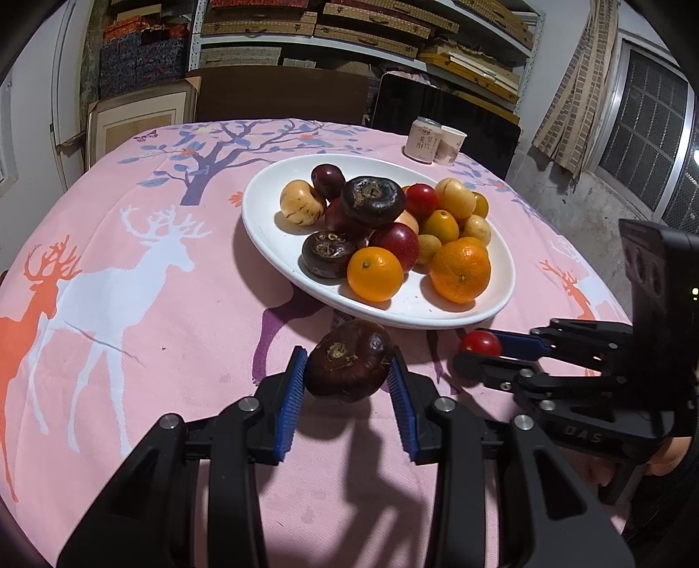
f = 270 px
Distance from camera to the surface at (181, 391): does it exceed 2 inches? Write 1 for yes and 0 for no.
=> 1
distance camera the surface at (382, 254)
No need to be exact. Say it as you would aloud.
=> seven inches
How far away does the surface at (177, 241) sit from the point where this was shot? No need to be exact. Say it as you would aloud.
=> eight inches
